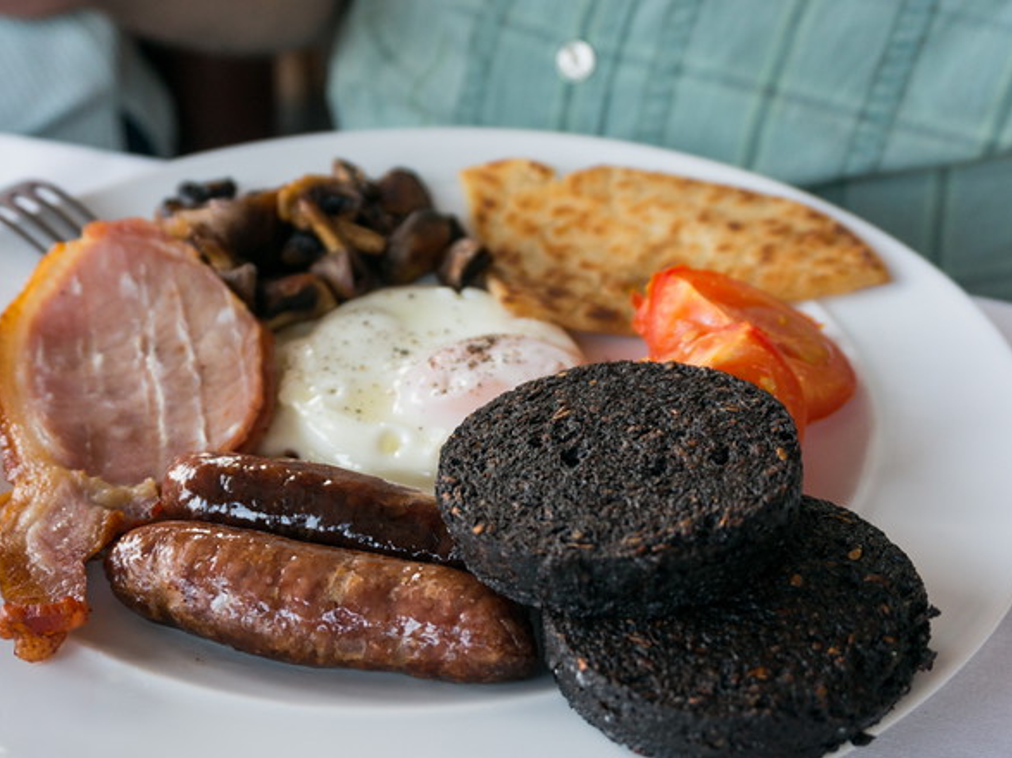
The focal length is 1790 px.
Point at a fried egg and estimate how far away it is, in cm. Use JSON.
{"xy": [402, 376], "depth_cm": 49.1}
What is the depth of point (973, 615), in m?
0.375
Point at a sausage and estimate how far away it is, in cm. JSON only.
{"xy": [319, 603], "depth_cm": 38.1}
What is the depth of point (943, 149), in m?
0.583
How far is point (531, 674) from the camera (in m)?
0.379
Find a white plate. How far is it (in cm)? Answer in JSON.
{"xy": [330, 724], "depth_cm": 37.0}
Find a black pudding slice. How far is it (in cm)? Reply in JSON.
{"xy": [757, 655], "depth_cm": 34.5}
